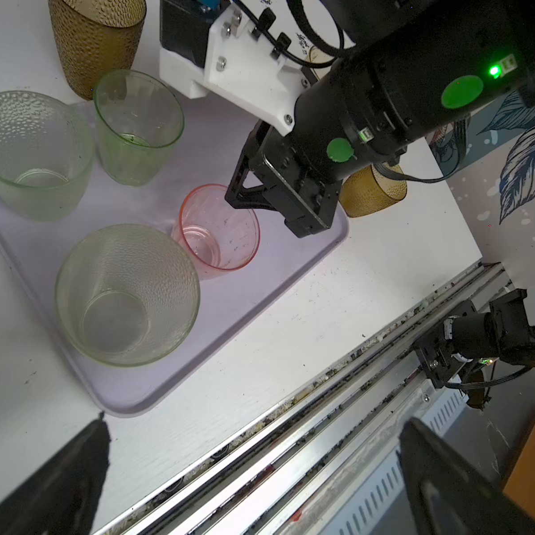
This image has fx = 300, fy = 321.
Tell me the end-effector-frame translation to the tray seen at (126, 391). Move 10.7 centimeters to the left, 12.1 centimeters down and 12.3 centimeters forward.
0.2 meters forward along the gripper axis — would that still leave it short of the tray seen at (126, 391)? No.
